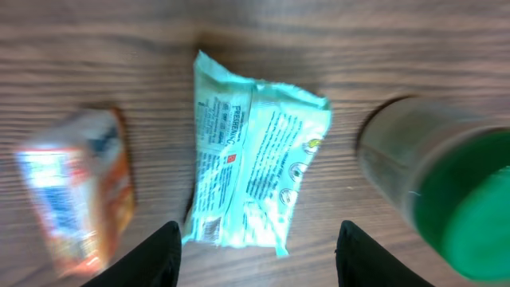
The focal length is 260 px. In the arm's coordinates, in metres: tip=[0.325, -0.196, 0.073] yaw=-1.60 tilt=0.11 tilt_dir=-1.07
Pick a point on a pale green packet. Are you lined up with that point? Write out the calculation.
Pale green packet: pixel (263, 120)
Going straight down, the gripper lands at: (244, 166)
Gap right in the picture: about 0.009 m
Gap up in the picture: about 0.027 m
Picture right, in the arm's axes = (cos(yaw), sin(yaw)) = (cos(-1.60), sin(-1.60)) = (-0.029, -1.000)
Picture up, in the arm's axes = (-sin(yaw), cos(yaw)) = (1.000, -0.029)
Move = gap right * picture right + gap up * picture up = 0.009 * (-0.029, -1.000) + 0.027 * (1.000, -0.029) = (0.027, -0.010) m
New position = tip + move = (0.325, -0.196) + (0.027, -0.010) = (0.352, -0.206) m
Distance to move = sqrt(0.027^2 + (-0.010)^2) = 0.029 m
Lined up (within 0.02 m)? 0.029 >= 0.02, so no
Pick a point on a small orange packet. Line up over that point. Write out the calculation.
Small orange packet: pixel (73, 162)
Going straight down, the gripper lands at: (244, 166)
Gap right in the picture: about -0.075 m
Gap up in the picture: about 0.018 m
Picture right, in the arm's axes = (cos(yaw), sin(yaw)) = (cos(-1.60), sin(-1.60)) = (-0.029, -1.000)
Picture up, in the arm's axes = (-sin(yaw), cos(yaw)) = (1.000, -0.029)
Move = gap right * picture right + gap up * picture up = -0.075 * (-0.029, -1.000) + 0.018 * (1.000, -0.029) = (0.020, 0.074) m
New position = tip + move = (0.325, -0.196) + (0.020, 0.074) = (0.345, -0.122) m
Distance to move = sqrt(0.020^2 + 0.074^2) = 0.077 m
Lined up already (within 0.02 m)? 0.077 >= 0.02, so no
